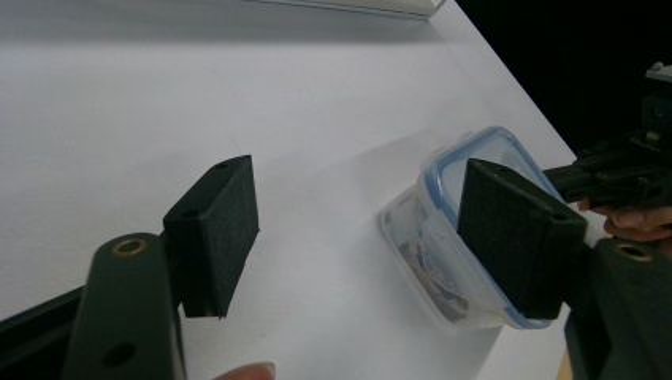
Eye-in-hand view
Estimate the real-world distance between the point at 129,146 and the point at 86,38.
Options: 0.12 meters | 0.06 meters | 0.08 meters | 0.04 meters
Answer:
0.06 meters
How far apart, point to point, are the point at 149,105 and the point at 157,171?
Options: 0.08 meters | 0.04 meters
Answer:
0.04 meters
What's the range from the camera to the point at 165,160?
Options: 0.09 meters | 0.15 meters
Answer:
0.15 meters
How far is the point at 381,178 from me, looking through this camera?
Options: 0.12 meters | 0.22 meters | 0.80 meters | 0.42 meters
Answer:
0.22 meters
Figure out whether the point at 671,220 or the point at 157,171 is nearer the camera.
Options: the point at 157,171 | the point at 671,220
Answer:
the point at 157,171
